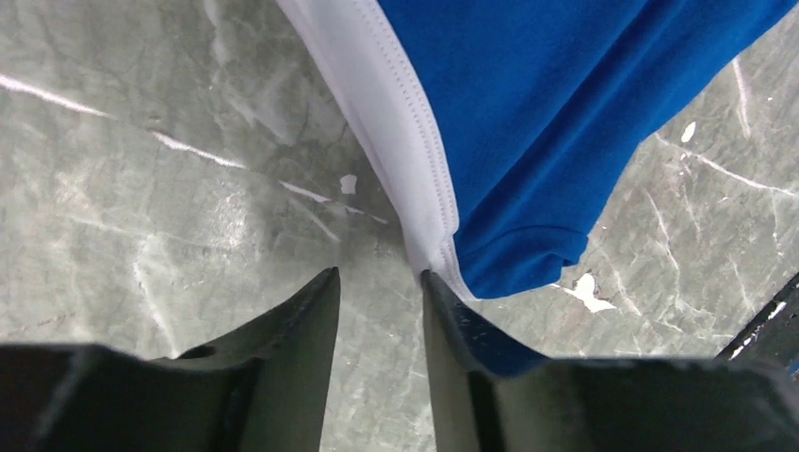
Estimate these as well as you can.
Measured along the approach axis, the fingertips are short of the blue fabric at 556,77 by 4.5 cm.
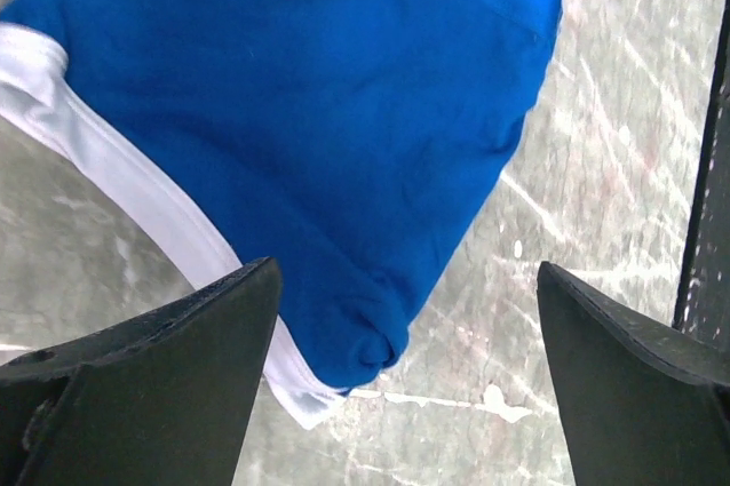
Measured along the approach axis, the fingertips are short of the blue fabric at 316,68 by 9.5 cm.
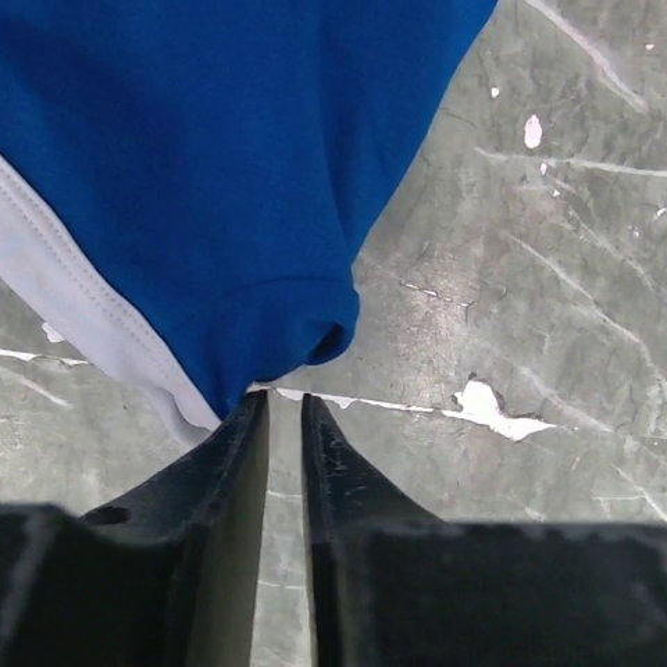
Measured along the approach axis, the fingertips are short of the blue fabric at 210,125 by 4.6 cm.
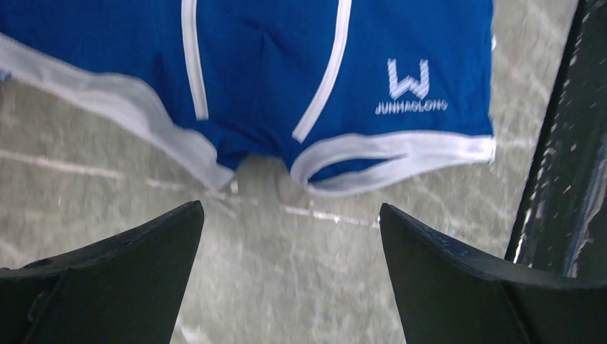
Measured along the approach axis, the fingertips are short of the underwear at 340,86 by 11.6 cm.
